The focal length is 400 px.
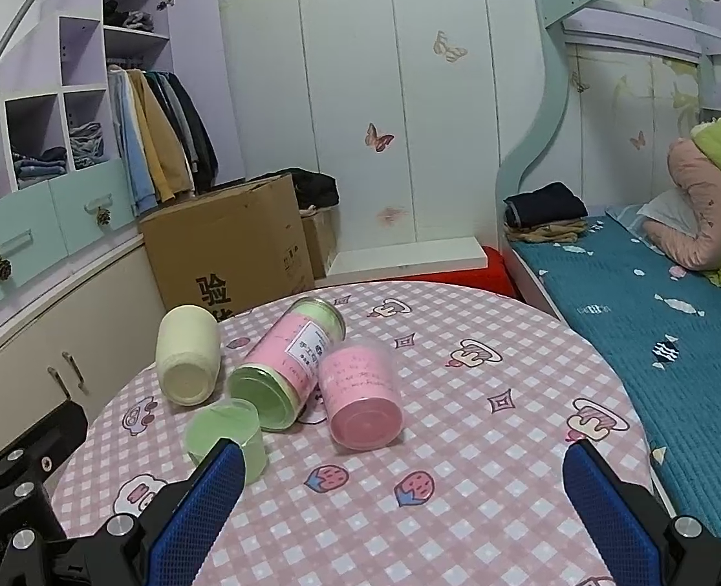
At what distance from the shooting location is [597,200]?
5.270ft

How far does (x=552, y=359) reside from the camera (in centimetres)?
34.9

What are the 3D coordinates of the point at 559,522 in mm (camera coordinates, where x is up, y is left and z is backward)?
(-141, -121, -194)

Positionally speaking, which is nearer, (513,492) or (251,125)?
(513,492)

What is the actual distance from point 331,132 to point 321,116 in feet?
0.280

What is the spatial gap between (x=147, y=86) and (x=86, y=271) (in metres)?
0.760

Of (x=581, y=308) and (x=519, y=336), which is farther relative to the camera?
(x=581, y=308)

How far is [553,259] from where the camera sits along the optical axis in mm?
1286

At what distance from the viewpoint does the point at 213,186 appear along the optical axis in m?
1.676

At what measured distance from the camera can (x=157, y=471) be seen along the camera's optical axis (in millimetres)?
302

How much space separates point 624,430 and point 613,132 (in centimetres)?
176.6

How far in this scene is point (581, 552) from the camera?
0.170m

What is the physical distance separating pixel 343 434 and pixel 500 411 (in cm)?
13.0

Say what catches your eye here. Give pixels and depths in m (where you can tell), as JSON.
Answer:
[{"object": "tall pink-labelled green canister", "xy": [286, 367], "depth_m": 0.322}, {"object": "cream cup", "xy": [188, 354], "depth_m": 0.367}, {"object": "pink cup", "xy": [361, 396], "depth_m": 0.274}, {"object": "small green cup", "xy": [228, 435]}, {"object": "pink checked cloth", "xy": [466, 493], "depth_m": 0.236}]

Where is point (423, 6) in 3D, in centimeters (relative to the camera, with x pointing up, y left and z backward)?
(123.5, -22.7, -137.6)

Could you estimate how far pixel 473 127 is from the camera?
62.00 inches

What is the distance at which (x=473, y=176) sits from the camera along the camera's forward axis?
5.447 ft

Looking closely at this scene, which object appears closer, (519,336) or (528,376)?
(528,376)
